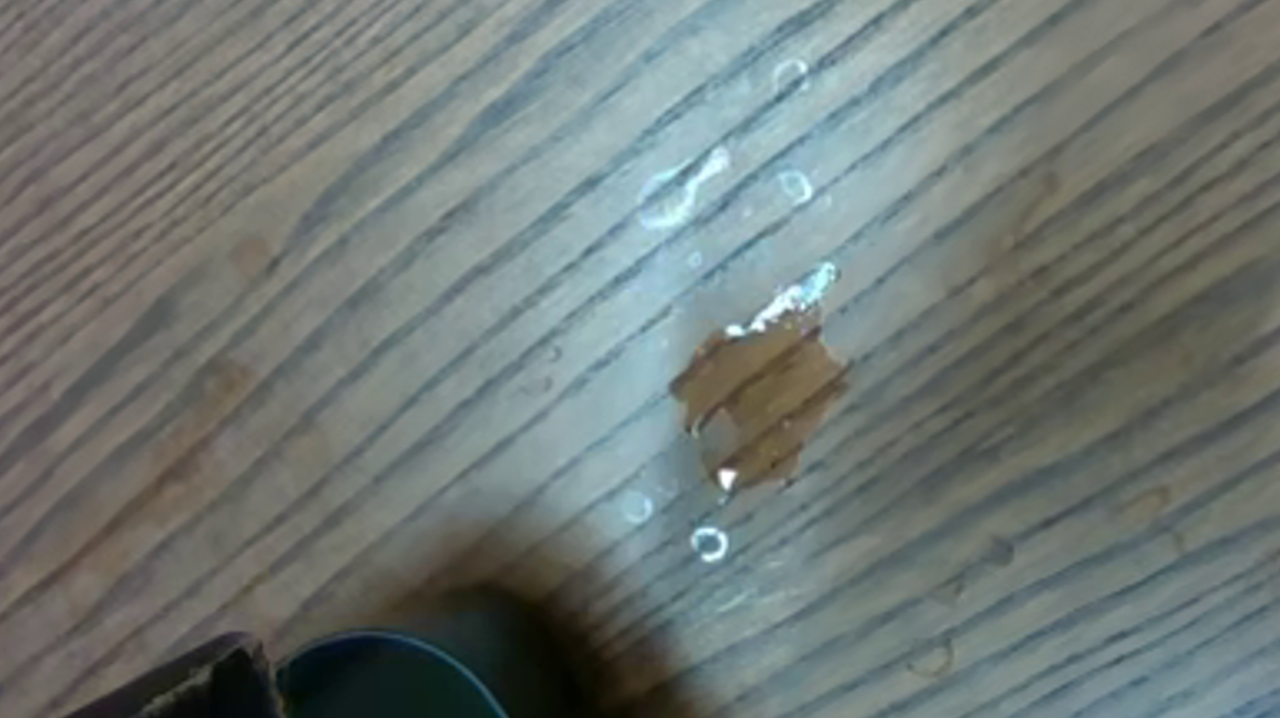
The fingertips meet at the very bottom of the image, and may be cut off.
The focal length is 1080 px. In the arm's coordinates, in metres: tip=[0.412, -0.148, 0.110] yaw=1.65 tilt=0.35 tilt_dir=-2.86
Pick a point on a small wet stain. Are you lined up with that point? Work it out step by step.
Small wet stain: pixel (759, 387)
Where the gripper would land: (838, 427)
Gap right in the image ≈ -0.015 m
Gap up in the image ≈ 0.007 m
Image right, in the arm's axes = (cos(yaw), sin(yaw)) = (cos(1.65), sin(1.65)) = (-0.079, 0.997)
Image up, in the arm's axes = (-sin(yaw), cos(yaw)) = (-0.997, -0.079)
Move = gap right × image right + gap up × image up = -0.015 × (-0.079, 0.997) + 0.007 × (-0.997, -0.079) = (-0.006, -0.016) m
New position = tip + move = (0.412, -0.148) + (-0.006, -0.016) = (0.406, -0.164) m
Length of the move = √((-0.006)² + (-0.016)²) = 0.017 m
Lined up (within 0.02 m)? 0.017 < 0.02, so yes
